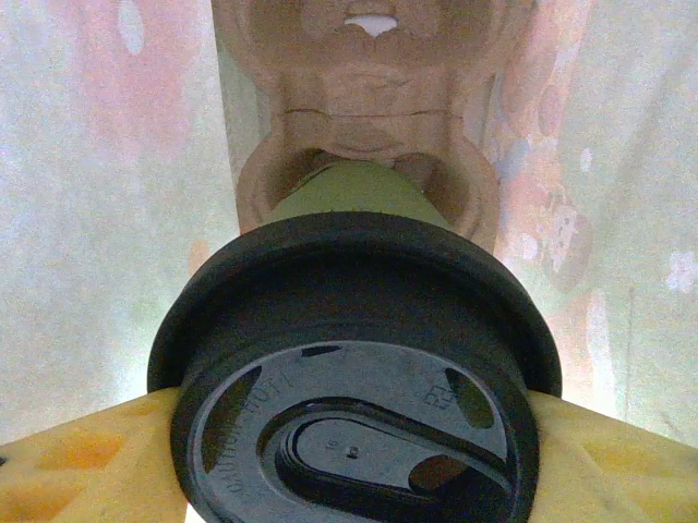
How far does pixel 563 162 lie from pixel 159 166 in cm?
19.6

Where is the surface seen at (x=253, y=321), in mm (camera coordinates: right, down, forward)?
(-17, 11, 79)

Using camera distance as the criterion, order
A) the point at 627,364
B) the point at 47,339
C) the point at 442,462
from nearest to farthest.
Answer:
the point at 442,462 < the point at 627,364 < the point at 47,339

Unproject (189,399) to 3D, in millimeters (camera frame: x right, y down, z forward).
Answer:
(-28, 24, 76)

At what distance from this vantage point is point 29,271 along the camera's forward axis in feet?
0.827

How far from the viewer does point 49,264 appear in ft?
0.817

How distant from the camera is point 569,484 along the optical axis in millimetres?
67

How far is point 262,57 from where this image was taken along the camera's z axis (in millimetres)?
177

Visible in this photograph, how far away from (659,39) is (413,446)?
0.622ft

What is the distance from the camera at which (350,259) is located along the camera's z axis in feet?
0.282

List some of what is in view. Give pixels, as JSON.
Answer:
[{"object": "cup", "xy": [354, 202]}]

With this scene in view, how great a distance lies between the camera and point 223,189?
217 millimetres

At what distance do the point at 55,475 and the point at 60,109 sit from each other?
201 millimetres

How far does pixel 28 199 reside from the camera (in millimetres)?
229

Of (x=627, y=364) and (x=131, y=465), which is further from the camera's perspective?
(x=627, y=364)

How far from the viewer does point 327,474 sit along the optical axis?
0.096 meters

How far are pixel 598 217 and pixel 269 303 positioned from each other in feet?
0.620

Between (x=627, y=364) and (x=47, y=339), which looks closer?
(x=627, y=364)
